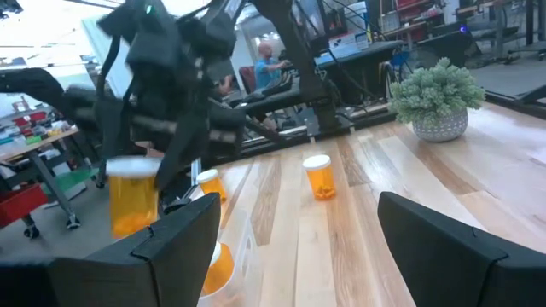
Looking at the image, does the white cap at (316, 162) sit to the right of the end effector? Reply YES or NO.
YES.
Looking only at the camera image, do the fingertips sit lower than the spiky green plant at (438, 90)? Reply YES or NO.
YES.
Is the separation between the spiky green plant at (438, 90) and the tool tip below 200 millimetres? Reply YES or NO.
NO.
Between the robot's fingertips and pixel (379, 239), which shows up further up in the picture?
The robot's fingertips.
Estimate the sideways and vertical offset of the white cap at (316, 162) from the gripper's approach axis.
57 millimetres to the right; 114 millimetres down.
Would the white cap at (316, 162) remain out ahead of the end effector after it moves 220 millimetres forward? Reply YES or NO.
YES.
